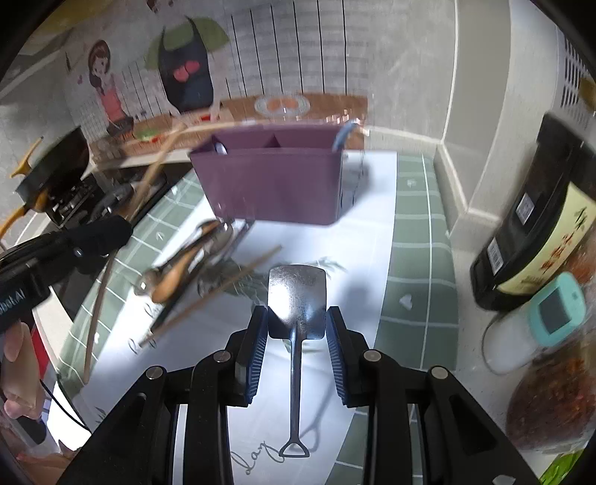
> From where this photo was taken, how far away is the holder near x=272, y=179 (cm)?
24.7 centimeters
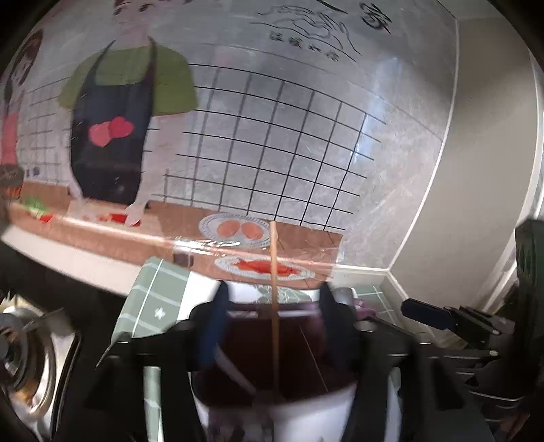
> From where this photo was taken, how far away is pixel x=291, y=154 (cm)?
26.0 centimeters
